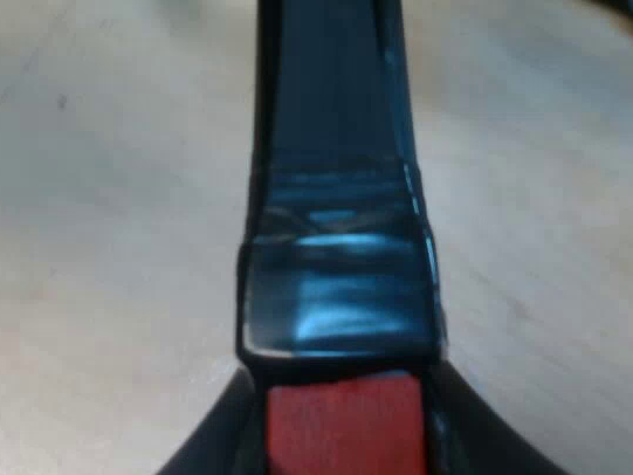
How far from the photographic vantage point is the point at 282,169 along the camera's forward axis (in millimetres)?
96

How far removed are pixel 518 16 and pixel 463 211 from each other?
96 mm

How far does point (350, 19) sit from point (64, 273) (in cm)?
19.1

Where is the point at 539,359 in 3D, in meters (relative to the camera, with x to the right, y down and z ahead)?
(0.079, 0.043, 0.252)

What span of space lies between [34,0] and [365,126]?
10.10 inches

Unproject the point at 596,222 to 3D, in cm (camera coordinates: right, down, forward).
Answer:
(10.7, -0.6, 27.2)

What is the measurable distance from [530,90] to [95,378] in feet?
0.662

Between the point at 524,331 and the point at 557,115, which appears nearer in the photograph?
the point at 524,331

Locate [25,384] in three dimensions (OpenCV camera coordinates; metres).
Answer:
(-0.099, 0.050, 0.248)

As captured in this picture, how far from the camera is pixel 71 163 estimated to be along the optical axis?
279mm

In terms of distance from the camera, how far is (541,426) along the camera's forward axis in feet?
0.799

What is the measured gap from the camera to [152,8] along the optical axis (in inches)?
12.07

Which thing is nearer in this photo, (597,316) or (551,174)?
(597,316)

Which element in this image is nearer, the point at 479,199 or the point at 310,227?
the point at 310,227

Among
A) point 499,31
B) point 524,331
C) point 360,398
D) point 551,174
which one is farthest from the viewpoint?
point 499,31

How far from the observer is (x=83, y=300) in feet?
0.849

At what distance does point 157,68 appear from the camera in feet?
0.969

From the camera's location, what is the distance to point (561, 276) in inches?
10.39

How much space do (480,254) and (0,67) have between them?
0.206 m

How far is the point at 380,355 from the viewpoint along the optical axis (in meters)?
0.090

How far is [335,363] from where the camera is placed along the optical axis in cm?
9.0

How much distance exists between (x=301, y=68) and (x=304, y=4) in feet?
0.034

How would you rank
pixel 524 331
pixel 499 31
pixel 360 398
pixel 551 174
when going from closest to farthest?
pixel 360 398
pixel 524 331
pixel 551 174
pixel 499 31
